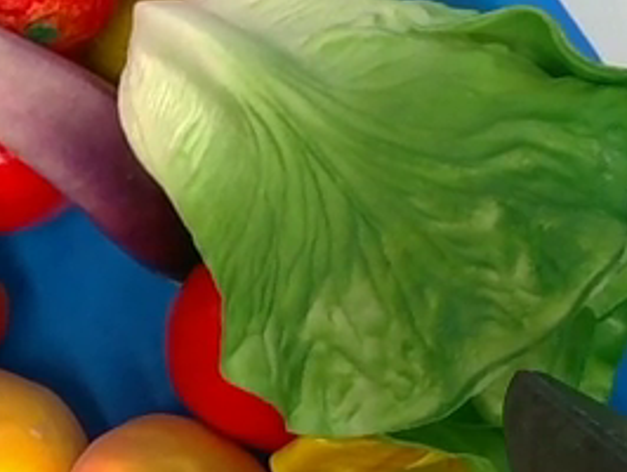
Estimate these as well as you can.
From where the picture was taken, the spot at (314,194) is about 22 cm away.
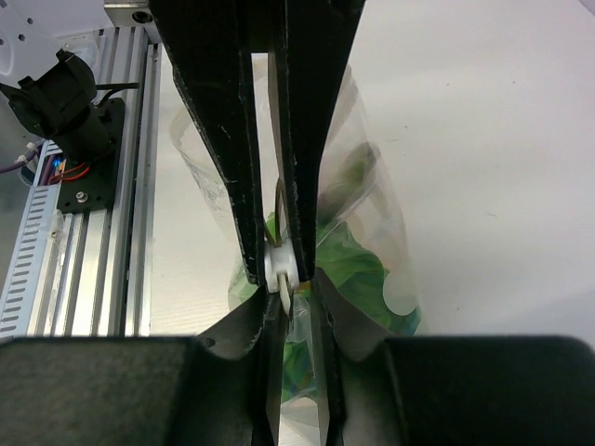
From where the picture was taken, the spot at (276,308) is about 10 cm away.
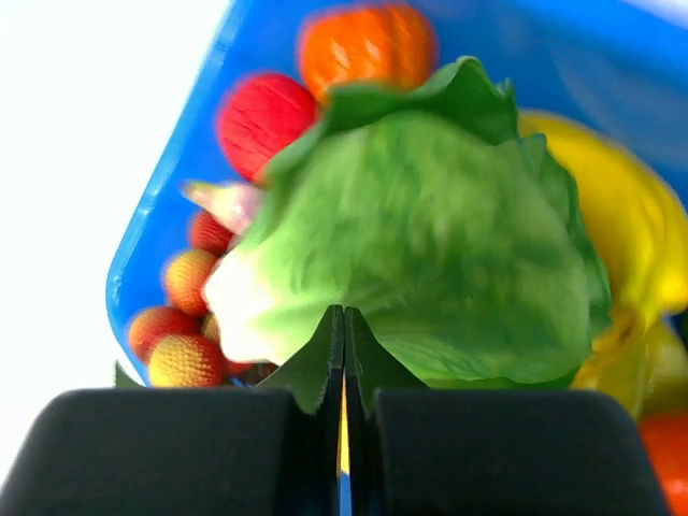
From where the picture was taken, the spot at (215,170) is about 28 cm away.
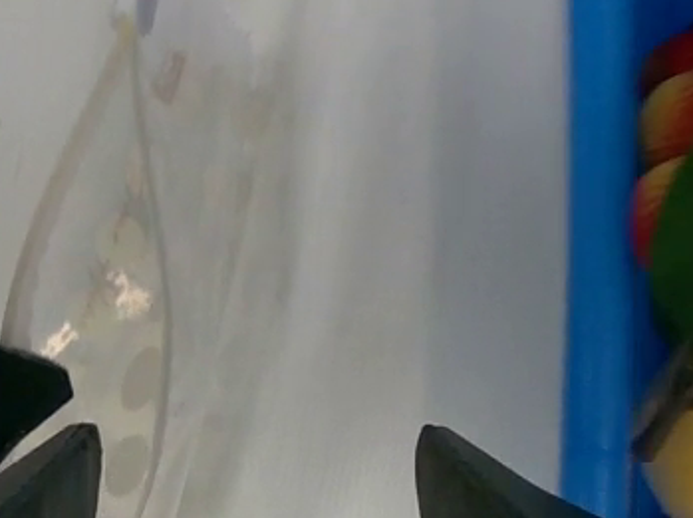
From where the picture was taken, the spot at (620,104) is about 23 cm away.
